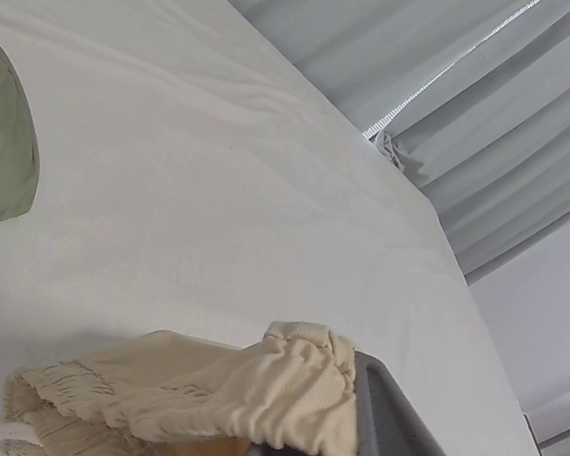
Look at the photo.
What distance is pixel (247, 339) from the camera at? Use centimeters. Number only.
35.0
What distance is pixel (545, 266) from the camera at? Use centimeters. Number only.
178.0
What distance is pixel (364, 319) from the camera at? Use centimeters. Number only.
53.8
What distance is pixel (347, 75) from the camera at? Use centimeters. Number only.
117.0
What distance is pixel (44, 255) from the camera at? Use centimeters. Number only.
23.9
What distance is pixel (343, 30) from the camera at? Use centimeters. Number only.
104.2
